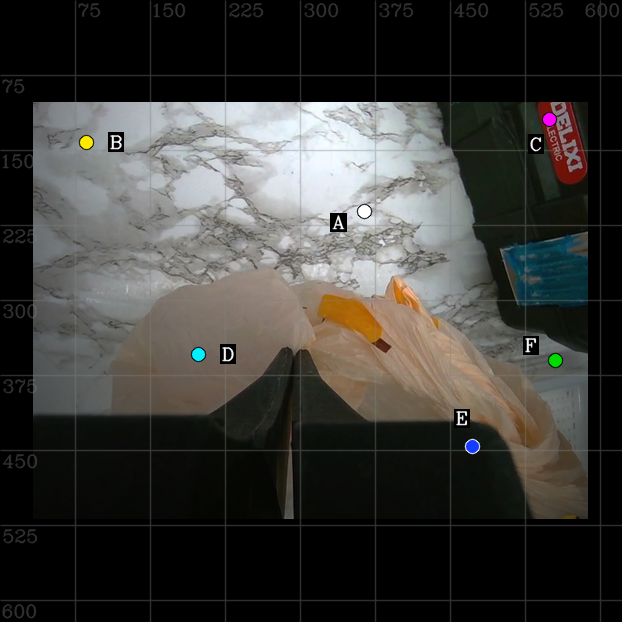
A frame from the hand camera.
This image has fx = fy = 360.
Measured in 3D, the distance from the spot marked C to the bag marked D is 33.8cm.
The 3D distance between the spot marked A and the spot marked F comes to 34.0cm.
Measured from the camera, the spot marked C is 29.8cm away.
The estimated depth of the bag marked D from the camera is 18.6cm.
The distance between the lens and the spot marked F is 48.4cm.
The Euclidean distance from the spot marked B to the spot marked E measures 39.5cm.
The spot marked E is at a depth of 3.1cm.
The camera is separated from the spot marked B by 31.8cm.
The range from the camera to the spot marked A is 39.7cm.
